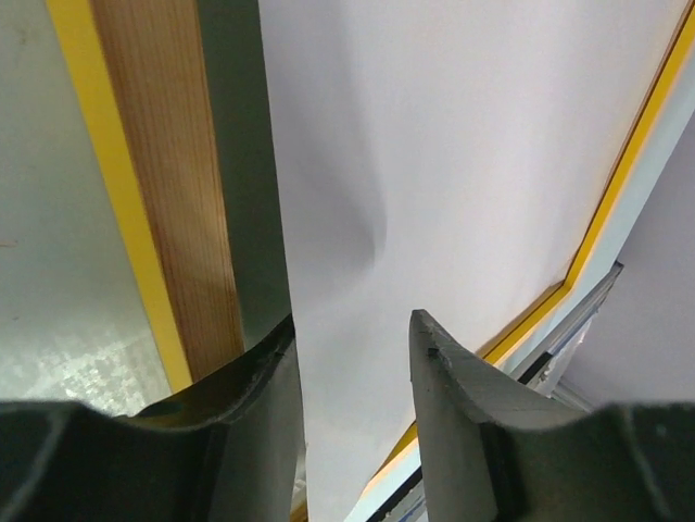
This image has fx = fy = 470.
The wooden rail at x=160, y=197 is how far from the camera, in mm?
85
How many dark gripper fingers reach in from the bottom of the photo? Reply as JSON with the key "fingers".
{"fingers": 2}
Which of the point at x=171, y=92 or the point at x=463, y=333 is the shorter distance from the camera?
point at x=171, y=92
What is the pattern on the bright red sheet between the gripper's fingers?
The sheet is plain white, not red.
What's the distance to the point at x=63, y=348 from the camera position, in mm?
105
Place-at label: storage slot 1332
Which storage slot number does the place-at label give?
Slot 1332
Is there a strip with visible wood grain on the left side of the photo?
Yes, a brown strip with wood grain runs down the left side.
